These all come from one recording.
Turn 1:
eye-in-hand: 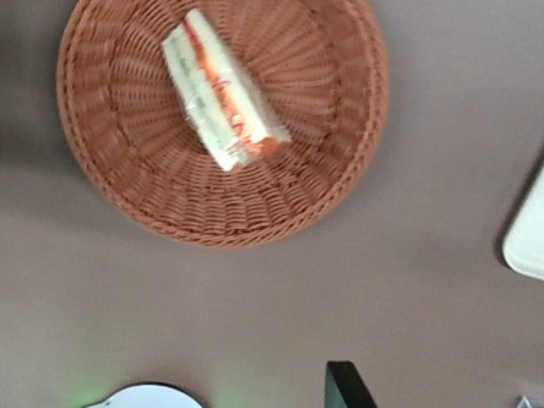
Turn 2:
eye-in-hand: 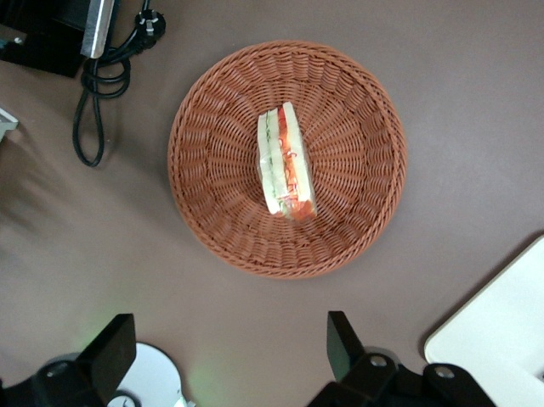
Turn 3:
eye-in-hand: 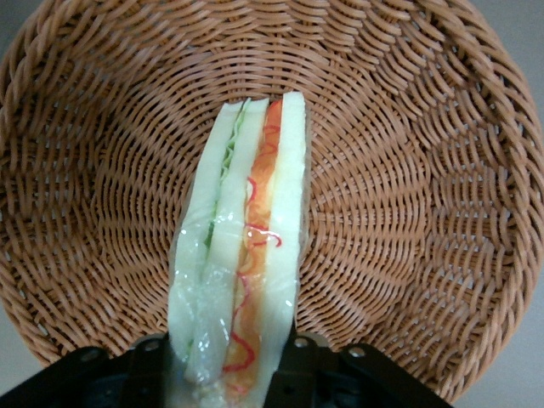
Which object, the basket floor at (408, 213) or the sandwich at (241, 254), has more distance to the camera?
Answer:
The basket floor.
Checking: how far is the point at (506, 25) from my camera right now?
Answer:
19.1 centimeters.
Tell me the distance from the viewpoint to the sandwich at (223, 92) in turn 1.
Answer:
45.0 centimeters.
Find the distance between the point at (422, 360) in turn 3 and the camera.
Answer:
19.2 centimeters.
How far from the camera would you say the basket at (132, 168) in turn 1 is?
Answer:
54.5 centimeters.
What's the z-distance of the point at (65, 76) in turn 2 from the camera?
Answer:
46.0 centimeters.
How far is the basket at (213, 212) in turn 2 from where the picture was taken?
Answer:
45.5 centimeters.
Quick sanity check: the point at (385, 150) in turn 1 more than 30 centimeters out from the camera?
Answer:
Yes.
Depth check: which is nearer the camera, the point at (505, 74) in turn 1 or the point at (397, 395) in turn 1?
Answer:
The point at (505, 74) in turn 1.
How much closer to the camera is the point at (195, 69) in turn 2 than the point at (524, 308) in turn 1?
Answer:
21.3 centimeters.
